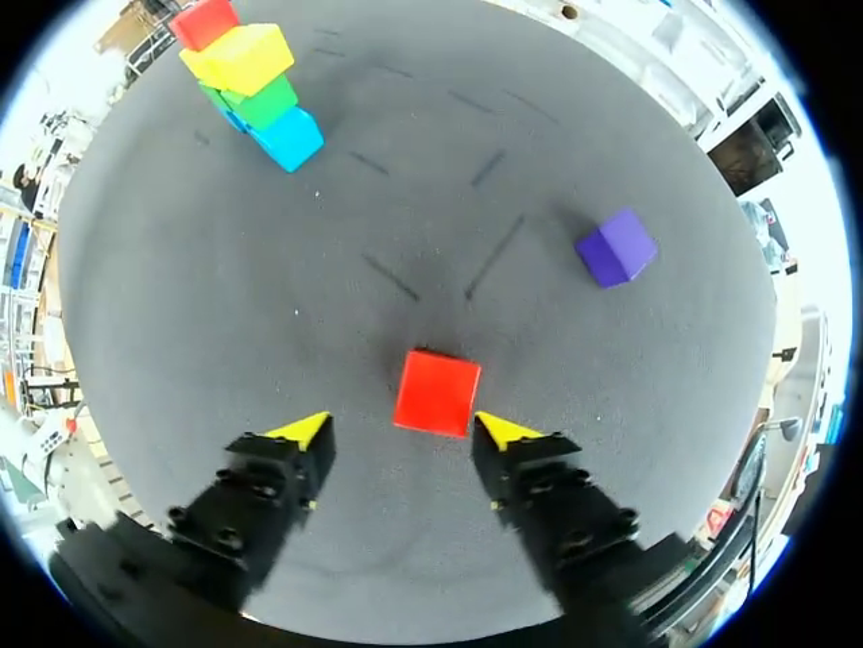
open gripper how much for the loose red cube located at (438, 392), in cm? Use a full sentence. Measured across, the loose red cube located at (438, 392) comes to 2.9cm.
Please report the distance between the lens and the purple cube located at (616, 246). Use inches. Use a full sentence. The distance from the camera to the purple cube located at (616, 246) is 4.2in.
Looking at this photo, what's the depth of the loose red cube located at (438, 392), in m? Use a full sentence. From the viewpoint of this photo, the loose red cube located at (438, 392) is 0.104m away.
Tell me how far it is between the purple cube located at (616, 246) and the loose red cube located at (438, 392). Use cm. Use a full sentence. The distance from the purple cube located at (616, 246) to the loose red cube located at (438, 392) is 10.6cm.
